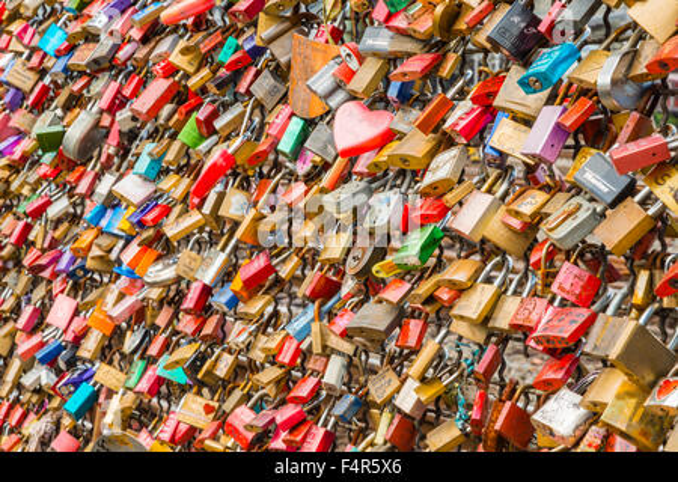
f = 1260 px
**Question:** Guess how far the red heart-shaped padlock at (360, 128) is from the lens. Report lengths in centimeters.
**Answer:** 113.3 centimeters

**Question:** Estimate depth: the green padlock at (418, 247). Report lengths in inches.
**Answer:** 41.5 inches

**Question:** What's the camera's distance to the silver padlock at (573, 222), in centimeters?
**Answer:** 94.6 centimeters

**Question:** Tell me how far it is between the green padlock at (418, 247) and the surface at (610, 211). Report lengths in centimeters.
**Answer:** 17.9 centimeters

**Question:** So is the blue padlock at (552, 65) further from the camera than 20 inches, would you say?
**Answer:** yes

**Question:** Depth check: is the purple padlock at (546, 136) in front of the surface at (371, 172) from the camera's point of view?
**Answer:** yes

